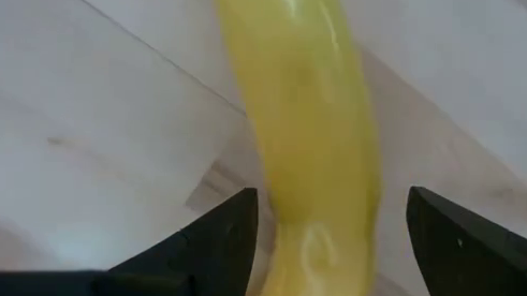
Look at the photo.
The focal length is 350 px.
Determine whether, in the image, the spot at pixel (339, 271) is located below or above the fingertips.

Below.

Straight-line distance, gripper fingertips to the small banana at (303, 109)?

30 mm.

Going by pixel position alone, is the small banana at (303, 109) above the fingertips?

Yes.

